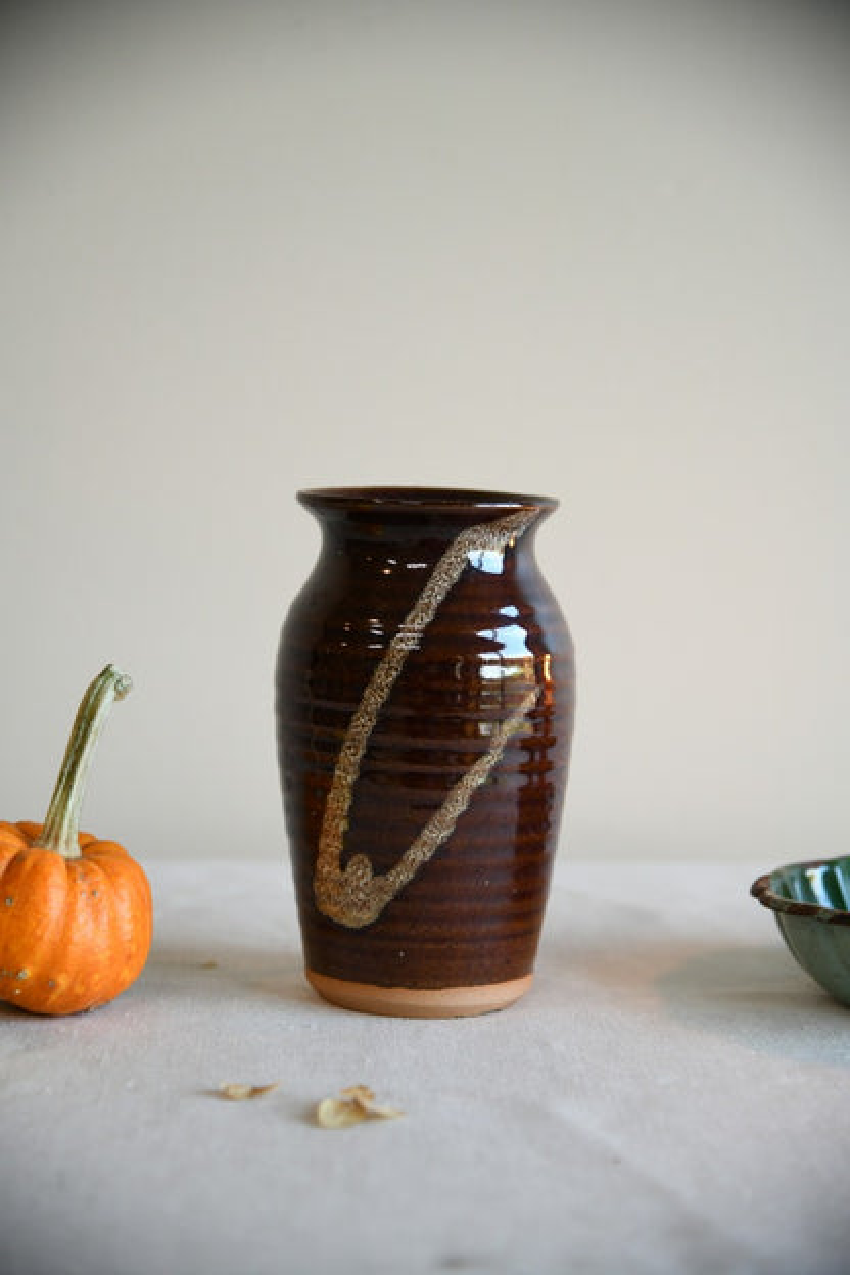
1. What's the minimum gripper opening that fits around the brown glazed pottery vase @ (x=423, y=748)?
a. 5.2 centimeters b. 2.5 centimeters c. 11.0 centimeters d. 23.3 centimeters
c. 11.0 centimeters
2. Let me know the length of the unglazed clay foot of vase @ (x=419, y=998).
a. 8.2 centimeters b. 5.5 centimeters c. 2.5 centimeters d. 3.7 centimeters
a. 8.2 centimeters
3. From the image, estimate how long the dried leaf fragment on cloth @ (x=352, y=1108) really is.
a. 1.2 centimeters b. 3.0 centimeters c. 1.9 centimeters d. 0.8 centimeters
b. 3.0 centimeters
4. The unglazed clay foot of vase @ (x=419, y=998) is how far from the vase rim @ (x=419, y=499)?
a. 71.0 centimeters b. 37.1 centimeters c. 135.7 centimeters d. 19.4 centimeters
d. 19.4 centimeters
